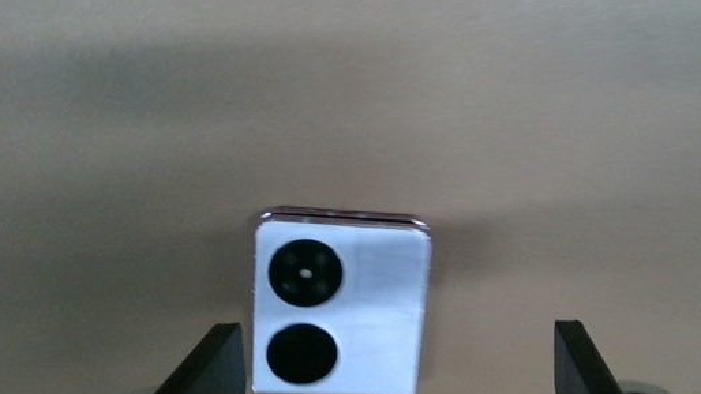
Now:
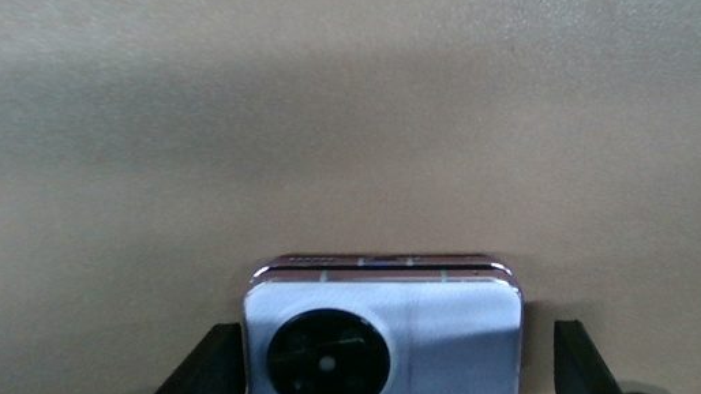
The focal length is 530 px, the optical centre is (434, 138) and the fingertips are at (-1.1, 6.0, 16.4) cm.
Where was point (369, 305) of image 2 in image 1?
[334, 239]
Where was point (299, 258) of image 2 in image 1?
[291, 208]
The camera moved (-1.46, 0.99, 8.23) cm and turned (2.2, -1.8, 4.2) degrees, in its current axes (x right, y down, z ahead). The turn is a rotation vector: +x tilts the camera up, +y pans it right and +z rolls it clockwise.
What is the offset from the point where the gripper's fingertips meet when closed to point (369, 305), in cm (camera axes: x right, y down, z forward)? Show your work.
Same point in image 1: (334, 239)
Lens distortion: small
Without the rotation = (334, 239) rotated by (-2.2, 1.8, -4.2) degrees = (359, 266)
Disparity in y = 266 - 305 = -39 px
Pixels from centre = 266 - 138 = 128 px
Depth = (focal length * move down - pixels from centre * move ahead) / disparity = (530 * 0.99 - 128 * 8.23) / (-39) = (524.7 - 1053.44) / (-39) = -528.74 / (-39) = 13.6 cm
Right of the camera = (x - centre x) * depth / focal length = (369 - 434) * 13.6 / 530 = -1.7 cm
Down from the camera = (y - centre y) * depth / focal length = (305 - 138) * 13.6 / 530 = 4.3 cm
Offset = (right, down, depth) - fingertips = (-1.7, 4.3, 13.6) - (-1.1, 6.0, 16.4) = (-0.6, -1.7, -2.8) cm
Would the fingertips close on that exact spot? no
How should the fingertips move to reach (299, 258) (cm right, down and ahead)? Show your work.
Same point in image 1: (291, 208)
Lens distortion: small
Without the rotation = (291, 208) rotated by (-2.2, 1.8, -4.2) degrees = (314, 238)
Disparity in y = 238 - 258 = -20 px
Pixels from centre = 238 - 138 = 100 px
Depth = (focal length * move down - pixels from centre * move ahead) / disparity = (530 * 0.99 - 100 * 8.23) / (-20) = (524.7 - 823) / (-20) = -298.3 / (-20) = 14.9 cm
Right of the camera = (x - centre x) * depth / focal length = (299 - 434) * 14.9 / 530 = -3.8 cm
Down from the camera = (y - centre y) * depth / focal length = (258 - 138) * 14.9 / 530 = 3.4 cm
Offset = (right, down, depth) - fingertips = (-3.8, 3.4, 14.9) - (-1.1, 6.0, 16.4) = (-2.7, -2.6, -1.5) cm
Would the fingertips close on that exact spot? no
